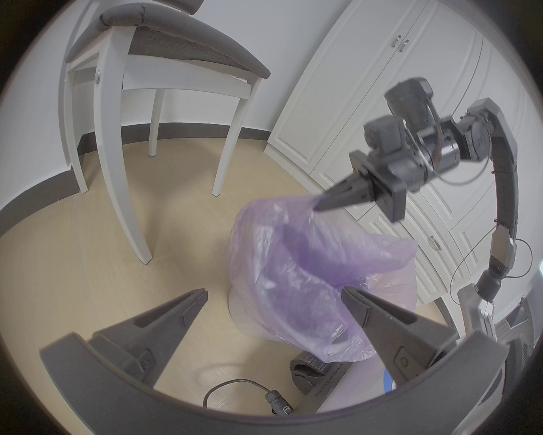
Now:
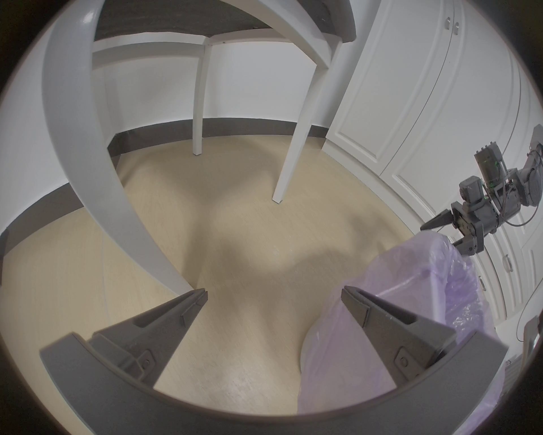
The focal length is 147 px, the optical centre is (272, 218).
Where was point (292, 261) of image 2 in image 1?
[224, 237]
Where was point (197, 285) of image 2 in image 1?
[154, 255]
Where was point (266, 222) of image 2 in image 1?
[205, 210]
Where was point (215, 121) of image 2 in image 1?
[170, 126]
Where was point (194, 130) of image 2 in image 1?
[151, 133]
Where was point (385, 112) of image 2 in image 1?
[317, 122]
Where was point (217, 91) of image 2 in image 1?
[172, 99]
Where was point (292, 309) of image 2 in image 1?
[223, 269]
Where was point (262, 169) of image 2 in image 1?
[206, 169]
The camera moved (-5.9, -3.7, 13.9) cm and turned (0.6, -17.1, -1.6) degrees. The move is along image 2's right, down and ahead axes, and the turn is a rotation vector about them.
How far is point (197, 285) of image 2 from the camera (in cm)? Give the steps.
Match in image 1: (154, 255)
Lens distortion: too large to triangulate
Estimated depth ≈ 24.3 cm
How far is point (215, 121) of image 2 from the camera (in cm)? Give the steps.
Match in image 1: (170, 126)
Lens distortion: too large to triangulate
Estimated depth ≈ 58.7 cm
